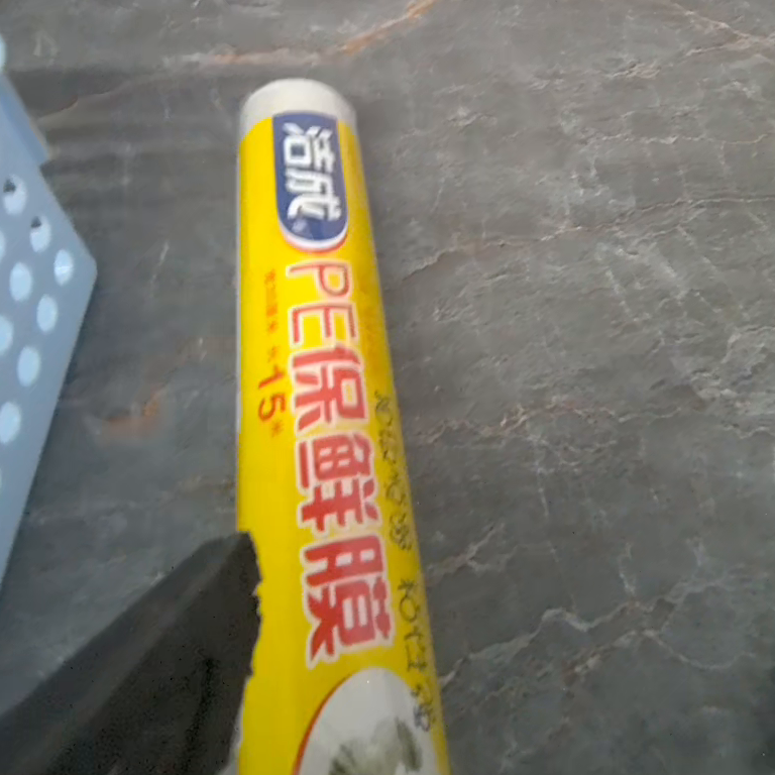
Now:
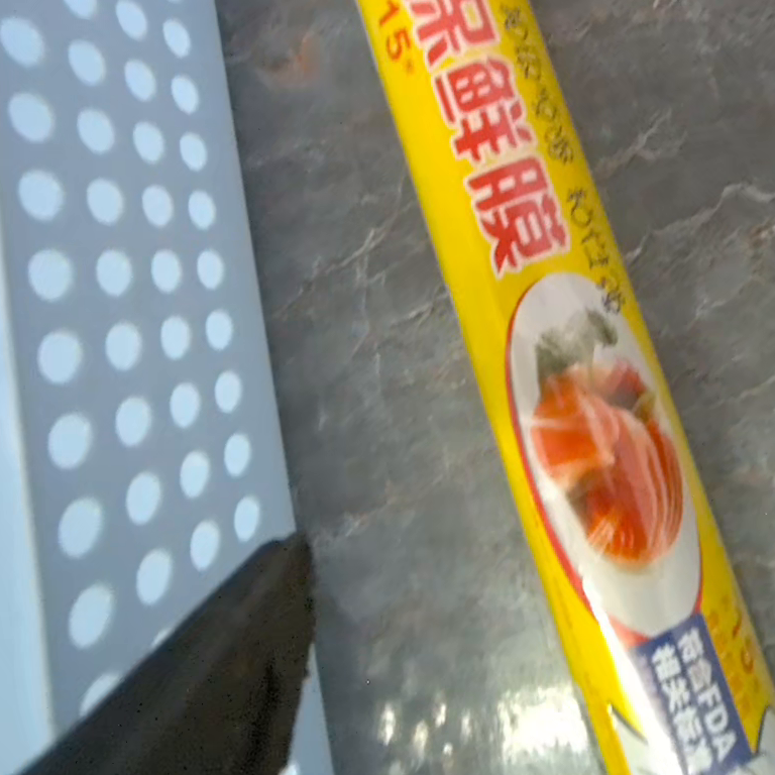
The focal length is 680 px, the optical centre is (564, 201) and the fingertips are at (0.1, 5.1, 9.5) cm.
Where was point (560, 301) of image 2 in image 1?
[370, 704]
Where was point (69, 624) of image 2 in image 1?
out of view
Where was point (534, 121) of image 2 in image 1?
[382, 502]
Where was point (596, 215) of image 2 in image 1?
[421, 614]
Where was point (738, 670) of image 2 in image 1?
out of view
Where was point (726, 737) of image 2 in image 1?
out of view
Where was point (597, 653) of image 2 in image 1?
out of view
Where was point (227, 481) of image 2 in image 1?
out of view
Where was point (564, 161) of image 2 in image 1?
[402, 548]
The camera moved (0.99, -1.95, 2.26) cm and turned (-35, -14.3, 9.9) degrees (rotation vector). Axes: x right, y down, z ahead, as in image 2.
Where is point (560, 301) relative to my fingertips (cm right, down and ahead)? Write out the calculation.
In image 1: (370, 704)
Lens distortion: small, but non-square pixels can throw off triangulation
Estimated depth: about 14.2 cm
Right of the camera = (x - centre x) * depth / focal length = (560 - 564) * 14.2 / 680 = -0.1 cm
Down from the camera = (y - centre y) * depth / focal length = (301 - 201) * 14.2 / 680 = 2.1 cm
From the fingertips = (right, down, depth) - fingertips = (-0.1, 2.1, 14.2) - (0.1, 5.1, 9.5) = (-0.2, -3.0, 4.7) cm
Between the fingers? no
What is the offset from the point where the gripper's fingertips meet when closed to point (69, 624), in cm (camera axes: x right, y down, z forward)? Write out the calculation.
In image 1: out of view, so can't triangulate
Estimated depth: about 11.5 cm
Right of the camera: about -8.4 cm
Down from the camera: about 6.7 cm
From the fingertips = (right, down, depth) - fingertips = (-8.4, 6.7, 11.5) - (0.1, 5.1, 9.5) = (-8.5, 1.6, 2.0) cm
Between the fingers? no
